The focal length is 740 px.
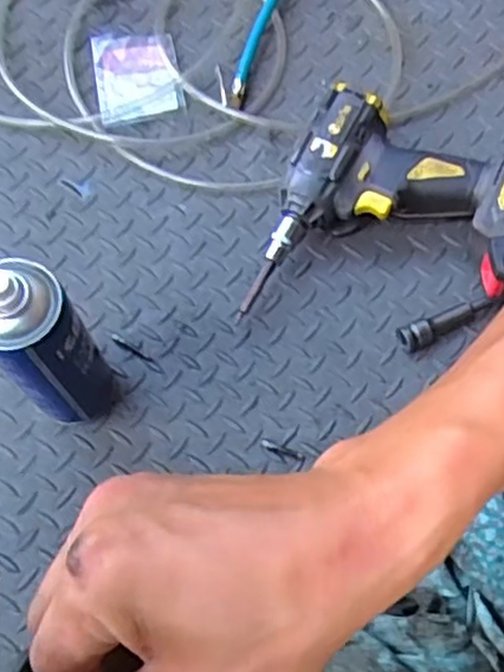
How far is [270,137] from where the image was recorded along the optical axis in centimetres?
72.9

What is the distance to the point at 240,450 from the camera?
0.606 metres

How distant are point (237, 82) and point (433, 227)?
238mm

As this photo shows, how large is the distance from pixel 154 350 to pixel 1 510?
0.179m

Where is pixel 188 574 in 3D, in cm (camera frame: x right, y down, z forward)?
(-1.8, 7.1, 21.5)

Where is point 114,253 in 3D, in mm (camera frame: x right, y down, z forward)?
(-122, -70, 691)

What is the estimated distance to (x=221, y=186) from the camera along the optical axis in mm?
705

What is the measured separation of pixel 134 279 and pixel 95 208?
0.275 ft

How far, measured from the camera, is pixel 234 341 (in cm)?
64.7

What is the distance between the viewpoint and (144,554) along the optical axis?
21.7cm

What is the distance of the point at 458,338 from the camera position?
2.105 ft

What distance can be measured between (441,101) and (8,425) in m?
0.510

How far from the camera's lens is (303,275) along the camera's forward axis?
67.4cm

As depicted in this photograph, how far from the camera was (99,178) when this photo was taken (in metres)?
0.724

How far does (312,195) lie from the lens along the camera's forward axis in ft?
2.085

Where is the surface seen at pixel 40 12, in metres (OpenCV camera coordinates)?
(-0.212, -0.324, 0.812)
